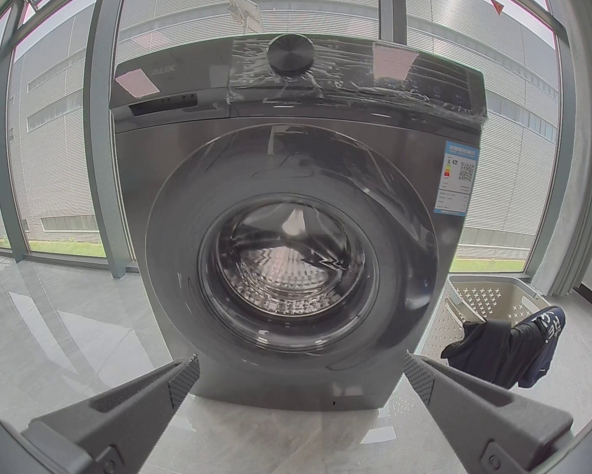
What is the true 3D distance from the point at (x=358, y=150) to the point at (x=277, y=330)? I need it in inches. -> about 14.8 inches
Please compute the straight-line distance between the point at (x=342, y=258) and the point at (x=211, y=98). I need it in inches. -> about 12.4 inches
Need the closer of the point at (x=211, y=98) and the point at (x=301, y=366) to the camera. -> the point at (x=211, y=98)
Distance of the point at (x=477, y=283) from the lens? I need it in inches. -> about 24.5 inches
From where this photo was taken, how far away is the point at (x=358, y=150)? I need it in inches. -> about 9.6 inches
Which object has the greater depth, the point at (x=239, y=402) or the point at (x=342, y=258)? -> the point at (x=239, y=402)
Is the point at (x=277, y=330) nearer than 40 inches to the camera or not? Reply YES or NO. -> YES
